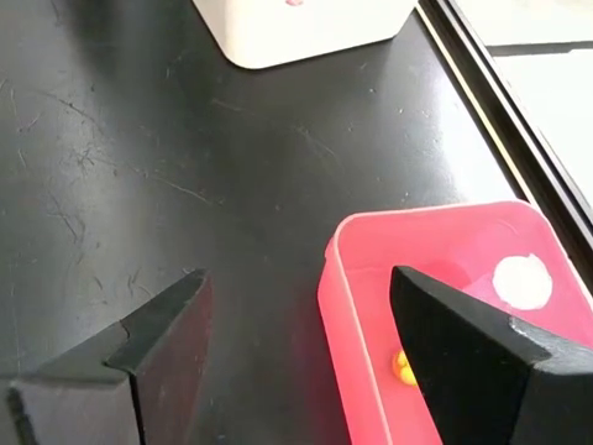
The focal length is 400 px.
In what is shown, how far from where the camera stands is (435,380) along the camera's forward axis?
0.281ft

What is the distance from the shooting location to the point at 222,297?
24.0 cm

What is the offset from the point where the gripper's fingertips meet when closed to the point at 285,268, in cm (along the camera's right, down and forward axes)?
(-1.1, 1.2, 14.7)

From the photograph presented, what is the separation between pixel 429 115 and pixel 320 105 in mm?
95

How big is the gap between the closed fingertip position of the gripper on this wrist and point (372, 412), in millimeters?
98

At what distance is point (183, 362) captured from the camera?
3.10 inches

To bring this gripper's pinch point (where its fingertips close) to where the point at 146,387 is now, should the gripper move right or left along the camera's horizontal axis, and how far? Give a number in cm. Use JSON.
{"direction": "left", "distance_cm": 2.7}

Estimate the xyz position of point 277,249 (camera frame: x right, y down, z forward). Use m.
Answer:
(-0.013, 0.017, 0.262)

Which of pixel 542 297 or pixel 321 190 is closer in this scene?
pixel 542 297

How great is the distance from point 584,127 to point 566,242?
161.2cm

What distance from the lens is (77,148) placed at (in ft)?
0.874

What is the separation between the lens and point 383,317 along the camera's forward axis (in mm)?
252

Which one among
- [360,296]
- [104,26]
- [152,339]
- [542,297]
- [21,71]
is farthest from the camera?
[104,26]

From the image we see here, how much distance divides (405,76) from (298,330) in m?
0.251

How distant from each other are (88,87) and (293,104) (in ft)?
0.519

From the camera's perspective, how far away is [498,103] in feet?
1.178

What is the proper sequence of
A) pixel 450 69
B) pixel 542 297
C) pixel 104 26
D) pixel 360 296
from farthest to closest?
pixel 450 69
pixel 104 26
pixel 360 296
pixel 542 297

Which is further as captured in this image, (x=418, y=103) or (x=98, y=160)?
(x=418, y=103)

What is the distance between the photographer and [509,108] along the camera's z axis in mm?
357

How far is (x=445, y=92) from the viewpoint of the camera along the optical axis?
1.190 feet

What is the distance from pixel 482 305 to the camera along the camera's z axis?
0.269ft

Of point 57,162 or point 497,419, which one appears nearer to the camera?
point 497,419

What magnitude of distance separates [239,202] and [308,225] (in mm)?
50

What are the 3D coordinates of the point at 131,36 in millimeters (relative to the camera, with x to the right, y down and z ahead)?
(-138, -156, 325)

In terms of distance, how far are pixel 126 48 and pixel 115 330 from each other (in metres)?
0.315

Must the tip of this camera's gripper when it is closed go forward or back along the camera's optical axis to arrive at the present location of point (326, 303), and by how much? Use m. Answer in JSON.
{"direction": "forward", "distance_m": 0.122}

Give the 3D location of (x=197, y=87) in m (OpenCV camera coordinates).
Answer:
(-0.079, -0.107, 0.312)
